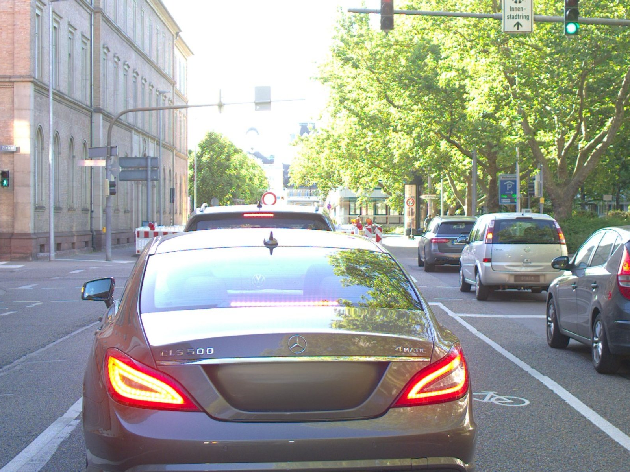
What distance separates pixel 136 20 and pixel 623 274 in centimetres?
5331

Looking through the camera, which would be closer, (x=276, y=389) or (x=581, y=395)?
(x=276, y=389)

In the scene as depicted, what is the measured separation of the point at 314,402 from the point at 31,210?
39.7 meters

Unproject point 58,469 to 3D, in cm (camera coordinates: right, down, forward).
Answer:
(-157, 142, 831)

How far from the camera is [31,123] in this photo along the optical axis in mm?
44316

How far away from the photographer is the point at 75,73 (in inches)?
1970

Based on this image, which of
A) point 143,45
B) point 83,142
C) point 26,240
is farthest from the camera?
point 143,45

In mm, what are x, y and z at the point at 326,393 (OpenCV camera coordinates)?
(48, 671, 5778)

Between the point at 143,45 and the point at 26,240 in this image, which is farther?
the point at 143,45

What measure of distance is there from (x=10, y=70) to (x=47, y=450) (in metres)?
37.1

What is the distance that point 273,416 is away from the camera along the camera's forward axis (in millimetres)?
5710

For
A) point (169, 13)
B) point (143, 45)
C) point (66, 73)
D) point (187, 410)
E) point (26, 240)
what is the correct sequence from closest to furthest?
point (187, 410), point (26, 240), point (66, 73), point (143, 45), point (169, 13)

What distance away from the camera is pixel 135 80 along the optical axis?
63906 millimetres

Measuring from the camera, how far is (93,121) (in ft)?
177

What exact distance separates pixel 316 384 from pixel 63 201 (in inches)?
1699

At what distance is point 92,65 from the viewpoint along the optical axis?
54049 mm

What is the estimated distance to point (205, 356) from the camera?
18.8 ft

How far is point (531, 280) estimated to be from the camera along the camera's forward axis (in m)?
23.9

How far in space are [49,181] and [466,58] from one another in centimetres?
1760

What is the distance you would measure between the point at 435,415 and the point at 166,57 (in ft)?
237

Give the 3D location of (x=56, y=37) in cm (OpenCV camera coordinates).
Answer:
(-897, -686, 4693)

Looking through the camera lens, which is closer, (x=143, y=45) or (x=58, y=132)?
(x=58, y=132)

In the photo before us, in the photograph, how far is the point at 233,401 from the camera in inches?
222
